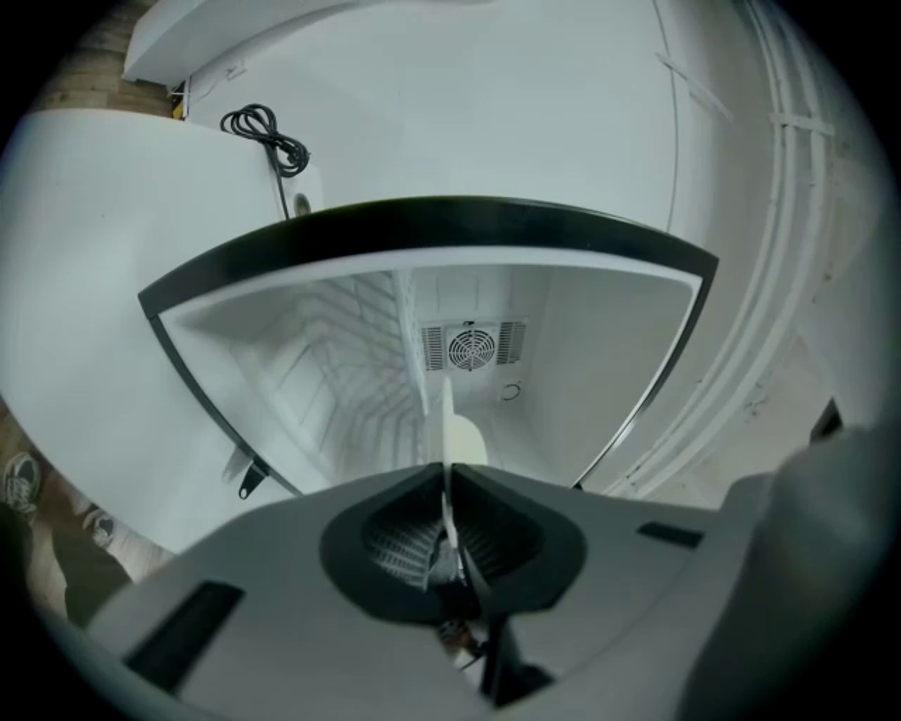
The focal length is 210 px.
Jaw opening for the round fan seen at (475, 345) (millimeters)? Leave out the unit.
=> 80
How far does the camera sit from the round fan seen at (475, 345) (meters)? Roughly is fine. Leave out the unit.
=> 0.35
